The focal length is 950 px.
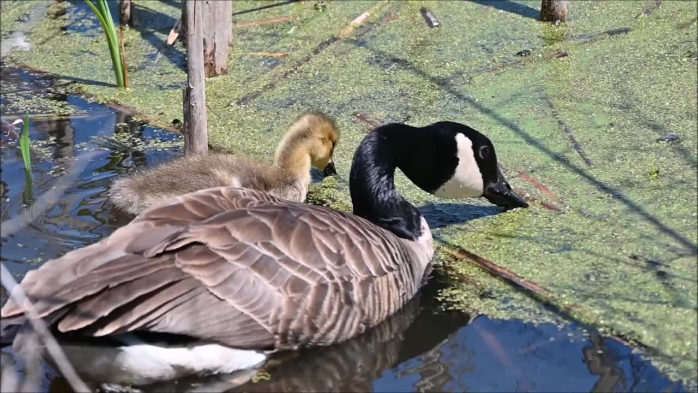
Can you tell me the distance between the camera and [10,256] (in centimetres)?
457

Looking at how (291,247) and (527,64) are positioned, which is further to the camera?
(527,64)

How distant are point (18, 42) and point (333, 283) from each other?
5.13 meters

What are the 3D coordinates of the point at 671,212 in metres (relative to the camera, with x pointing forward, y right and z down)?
(4.58, 1.55, 0.08)

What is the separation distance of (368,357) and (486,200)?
1574 millimetres

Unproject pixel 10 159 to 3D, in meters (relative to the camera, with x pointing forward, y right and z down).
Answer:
(5.75, -2.05, -0.23)

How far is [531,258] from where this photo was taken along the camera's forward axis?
173 inches

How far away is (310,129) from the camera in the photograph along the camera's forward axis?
5242 millimetres

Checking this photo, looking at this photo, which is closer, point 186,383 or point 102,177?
point 186,383

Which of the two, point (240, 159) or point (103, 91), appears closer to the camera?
point (240, 159)

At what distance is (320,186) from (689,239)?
2141 millimetres

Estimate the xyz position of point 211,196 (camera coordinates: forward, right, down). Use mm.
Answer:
(4043, -584, 1)

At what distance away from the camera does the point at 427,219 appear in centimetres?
500

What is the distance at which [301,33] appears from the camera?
7516 mm

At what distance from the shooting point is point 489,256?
4.48 meters

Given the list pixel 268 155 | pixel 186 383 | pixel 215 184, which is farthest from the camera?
pixel 268 155

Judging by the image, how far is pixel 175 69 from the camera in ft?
23.6

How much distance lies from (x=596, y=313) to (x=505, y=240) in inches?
30.8

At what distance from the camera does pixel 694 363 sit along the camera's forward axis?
3566 mm

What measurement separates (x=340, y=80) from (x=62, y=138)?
190 cm

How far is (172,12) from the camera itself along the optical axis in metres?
8.26

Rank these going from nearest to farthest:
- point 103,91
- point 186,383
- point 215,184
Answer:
point 186,383 → point 215,184 → point 103,91

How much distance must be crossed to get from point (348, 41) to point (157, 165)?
2.48 metres
